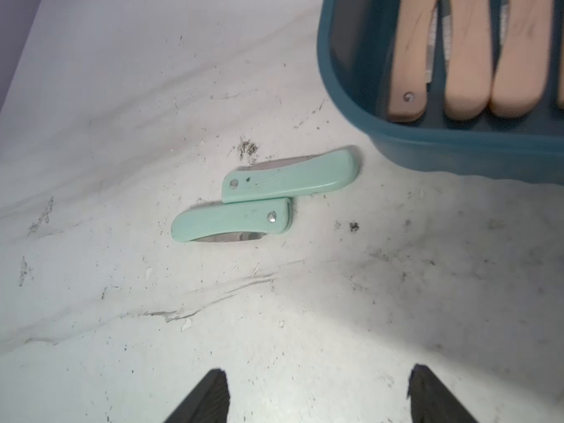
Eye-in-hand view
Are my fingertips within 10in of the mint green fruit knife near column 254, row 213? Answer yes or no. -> yes
